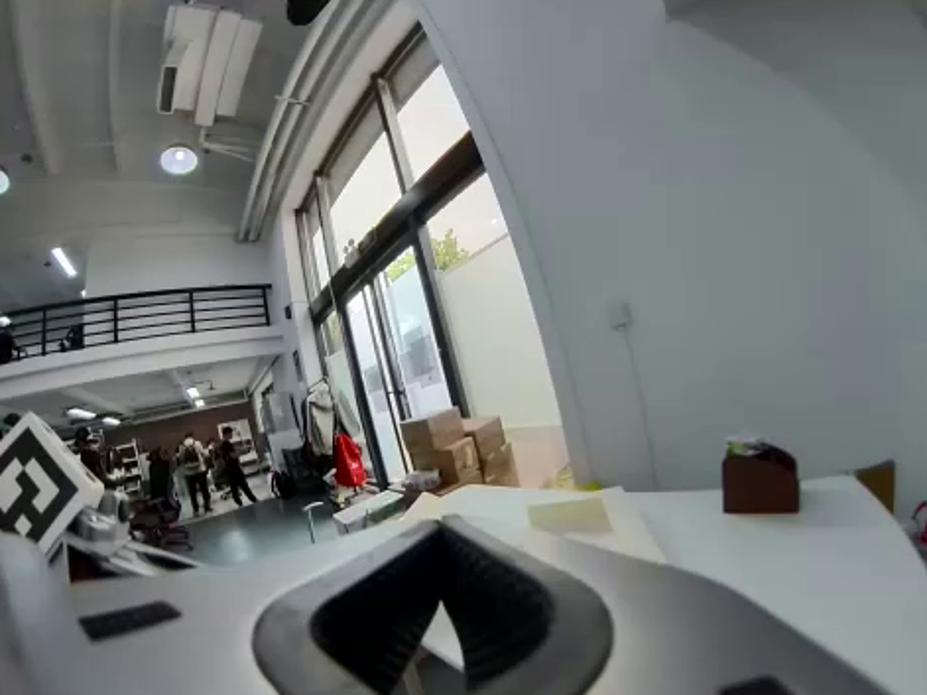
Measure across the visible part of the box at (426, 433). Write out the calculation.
True size ~ 30.7 cm
Opposite edges: (403, 440), (460, 424)
Size in the image = sqrt((460 - 403)**2 + (440 - 424)**2) = 59 px
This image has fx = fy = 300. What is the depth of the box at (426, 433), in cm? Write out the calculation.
Distance from the camera = focal length * true size / size in the image = 300 * 30.7 / 59 = 156.1 cm
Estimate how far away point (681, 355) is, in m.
0.927
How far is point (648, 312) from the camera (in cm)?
100.0
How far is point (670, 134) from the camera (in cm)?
78.8
